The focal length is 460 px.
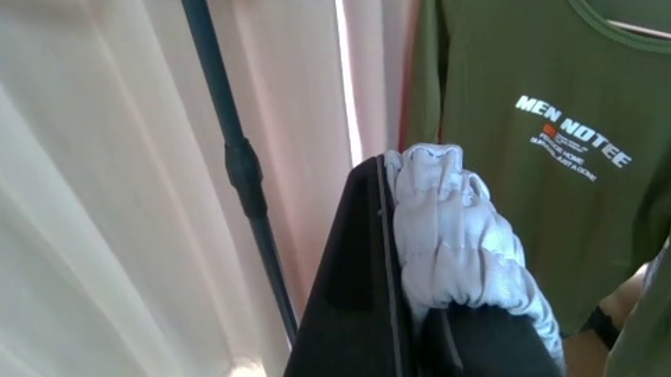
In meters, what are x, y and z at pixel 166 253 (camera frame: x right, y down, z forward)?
(-0.293, 0.114, 0.801)

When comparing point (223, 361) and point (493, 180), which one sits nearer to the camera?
point (493, 180)

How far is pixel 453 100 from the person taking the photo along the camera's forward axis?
0.621 metres

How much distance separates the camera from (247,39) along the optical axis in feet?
1.998

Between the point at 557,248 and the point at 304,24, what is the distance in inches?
18.44

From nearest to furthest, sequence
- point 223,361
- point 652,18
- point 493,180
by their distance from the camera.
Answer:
point 652,18 → point 493,180 → point 223,361

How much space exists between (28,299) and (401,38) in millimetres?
745

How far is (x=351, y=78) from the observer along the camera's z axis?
61.5cm

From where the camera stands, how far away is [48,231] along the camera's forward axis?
0.721m

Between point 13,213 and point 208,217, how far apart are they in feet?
0.905

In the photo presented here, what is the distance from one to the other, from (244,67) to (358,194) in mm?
568

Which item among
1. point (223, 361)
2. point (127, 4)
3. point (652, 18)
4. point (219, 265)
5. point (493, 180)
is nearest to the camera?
point (652, 18)

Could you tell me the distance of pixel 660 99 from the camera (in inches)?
17.06

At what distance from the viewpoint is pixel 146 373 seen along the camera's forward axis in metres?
1.065

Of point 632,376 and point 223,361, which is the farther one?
point 223,361

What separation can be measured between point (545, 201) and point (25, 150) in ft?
2.241

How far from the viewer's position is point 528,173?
1.975 ft

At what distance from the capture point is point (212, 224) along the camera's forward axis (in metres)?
0.783

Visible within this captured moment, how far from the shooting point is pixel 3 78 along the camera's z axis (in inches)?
20.16

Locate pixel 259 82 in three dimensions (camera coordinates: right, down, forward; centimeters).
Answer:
(-10.7, -15.0, 65.2)

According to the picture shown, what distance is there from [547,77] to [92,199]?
2.053 feet

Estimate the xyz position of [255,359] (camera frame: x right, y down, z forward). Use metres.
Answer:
(-0.194, 0.418, 1.108)

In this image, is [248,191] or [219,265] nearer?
[248,191]
